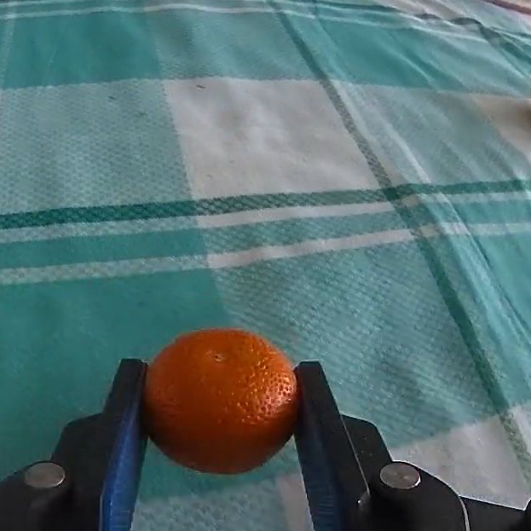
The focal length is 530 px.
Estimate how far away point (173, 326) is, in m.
0.155
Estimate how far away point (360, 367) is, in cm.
15.4
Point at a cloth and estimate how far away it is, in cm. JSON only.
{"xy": [71, 120], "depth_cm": 20.6}
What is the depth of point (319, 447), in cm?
8.6
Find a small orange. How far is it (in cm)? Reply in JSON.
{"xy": [222, 399], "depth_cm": 9.9}
